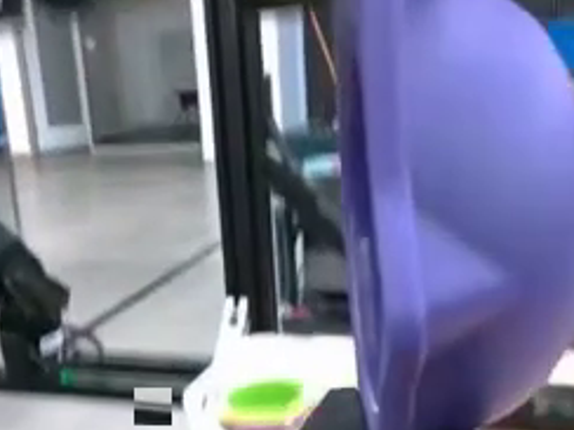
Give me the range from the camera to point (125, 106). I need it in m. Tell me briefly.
5.70 metres.
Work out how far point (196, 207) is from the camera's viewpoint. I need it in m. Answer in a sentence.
That's 4.99 metres.
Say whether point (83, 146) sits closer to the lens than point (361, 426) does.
No.
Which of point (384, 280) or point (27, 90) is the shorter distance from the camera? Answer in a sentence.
It looks like point (384, 280) is nearer.
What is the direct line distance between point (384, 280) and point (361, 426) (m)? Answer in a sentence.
That's roughly 0.03 metres.
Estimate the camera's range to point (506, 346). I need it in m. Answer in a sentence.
The camera is 0.08 metres from point (506, 346).
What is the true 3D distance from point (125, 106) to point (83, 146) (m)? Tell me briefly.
Approximately 0.50 metres.
